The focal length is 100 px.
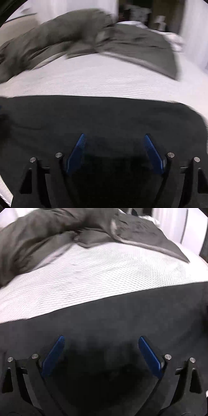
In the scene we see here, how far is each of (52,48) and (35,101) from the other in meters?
0.47

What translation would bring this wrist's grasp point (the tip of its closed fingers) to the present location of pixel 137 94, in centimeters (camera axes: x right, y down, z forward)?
(7.7, -7.1, 13.1)

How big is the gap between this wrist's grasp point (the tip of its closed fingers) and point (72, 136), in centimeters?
7.7

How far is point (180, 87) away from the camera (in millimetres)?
284

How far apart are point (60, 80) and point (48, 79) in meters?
0.07

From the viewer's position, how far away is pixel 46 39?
1.492ft

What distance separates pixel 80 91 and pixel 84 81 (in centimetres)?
5.5

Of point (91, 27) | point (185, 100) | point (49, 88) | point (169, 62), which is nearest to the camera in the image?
point (185, 100)

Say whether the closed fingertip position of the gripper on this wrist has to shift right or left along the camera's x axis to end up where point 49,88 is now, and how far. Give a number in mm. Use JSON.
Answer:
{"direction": "left", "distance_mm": 206}

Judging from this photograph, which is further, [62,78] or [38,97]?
[62,78]

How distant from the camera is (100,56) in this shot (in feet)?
1.59

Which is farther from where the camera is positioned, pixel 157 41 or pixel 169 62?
pixel 157 41

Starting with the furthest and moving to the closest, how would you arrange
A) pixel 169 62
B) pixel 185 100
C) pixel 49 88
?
1. pixel 169 62
2. pixel 49 88
3. pixel 185 100

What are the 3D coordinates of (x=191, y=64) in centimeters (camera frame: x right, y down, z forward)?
(67.3, -33.3, 49.6)

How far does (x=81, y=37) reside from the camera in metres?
0.54

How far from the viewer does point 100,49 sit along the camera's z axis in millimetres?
504

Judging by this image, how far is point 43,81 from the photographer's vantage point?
34.9 cm

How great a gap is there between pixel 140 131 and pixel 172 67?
15.33 inches

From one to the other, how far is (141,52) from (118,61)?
0.463ft

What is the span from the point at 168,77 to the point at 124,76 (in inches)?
7.39

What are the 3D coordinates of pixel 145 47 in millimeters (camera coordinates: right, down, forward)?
(239, -342, 480)

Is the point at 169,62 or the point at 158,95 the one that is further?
the point at 169,62

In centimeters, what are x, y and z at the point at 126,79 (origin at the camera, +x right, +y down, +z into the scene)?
(7.2, -8.1, 31.1)

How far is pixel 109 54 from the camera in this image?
0.47m

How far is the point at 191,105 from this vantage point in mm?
218

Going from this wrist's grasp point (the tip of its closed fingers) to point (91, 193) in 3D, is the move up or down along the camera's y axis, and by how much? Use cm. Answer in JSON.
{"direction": "down", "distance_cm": 7.8}

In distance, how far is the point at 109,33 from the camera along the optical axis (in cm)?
52.8
